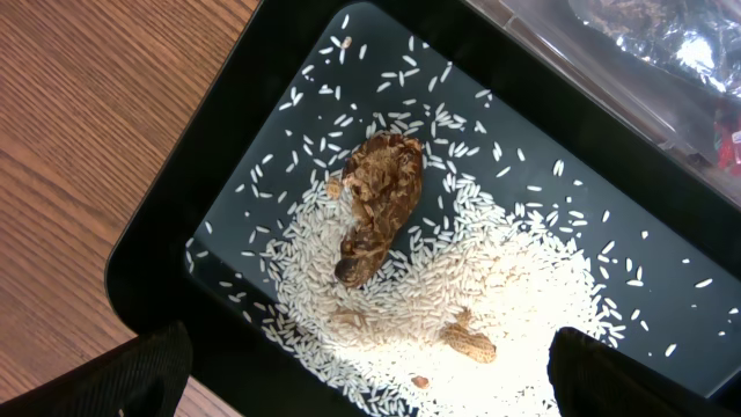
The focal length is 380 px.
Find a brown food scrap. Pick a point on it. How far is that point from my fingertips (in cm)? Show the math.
Where the fingertips would meet: at (367, 343), depth ≈ 9.5 cm
Brown food scrap: at (382, 174), depth ≈ 15.6 cm
Forward = object depth - fingertip depth = 15.6 - 9.5 = 6.1 cm
Right of the fingertips ≈ 0.6 cm
Down from the fingertips ≈ -4.8 cm
Straight-line distance = √(forward² + right² + down²) = √(6.1² + 0.6² + (-4.8)²) = 7.8 cm
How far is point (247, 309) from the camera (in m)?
0.198
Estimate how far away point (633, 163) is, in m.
0.141
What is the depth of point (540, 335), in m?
0.178
